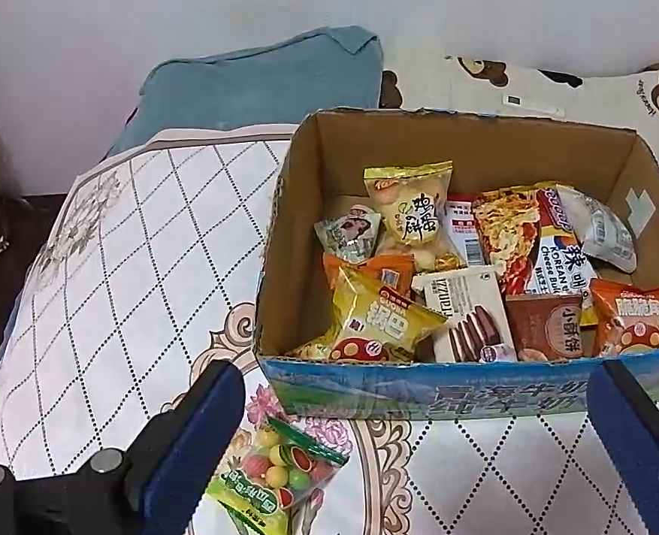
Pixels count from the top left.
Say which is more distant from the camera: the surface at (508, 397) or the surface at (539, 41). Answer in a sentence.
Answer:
Of the surface at (508, 397) and the surface at (539, 41), the camera is farther from the surface at (539, 41).
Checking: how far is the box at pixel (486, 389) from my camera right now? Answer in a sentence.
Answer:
The camera's distance to the box at pixel (486, 389) comes out to 0.278 m.
